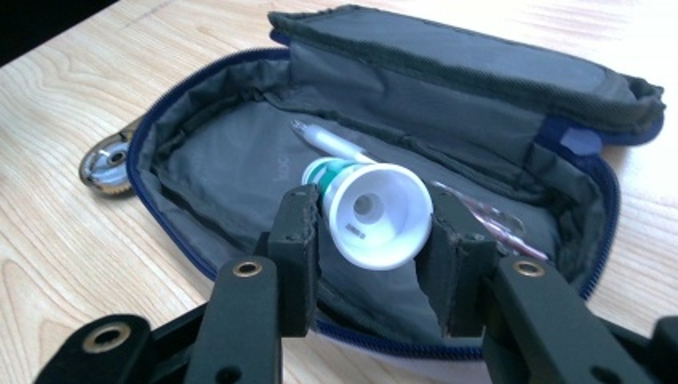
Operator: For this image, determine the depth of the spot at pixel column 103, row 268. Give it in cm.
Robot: 18.7 centimeters
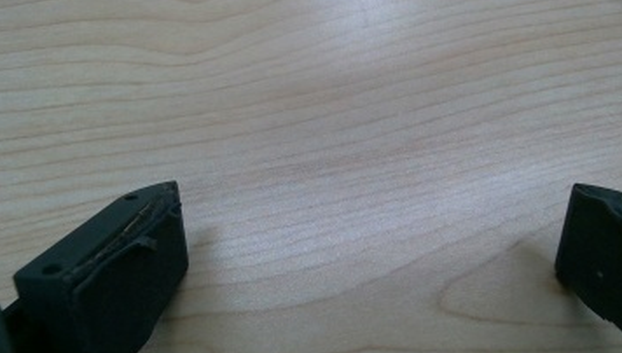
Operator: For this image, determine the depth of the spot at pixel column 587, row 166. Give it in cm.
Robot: 10.3 centimeters
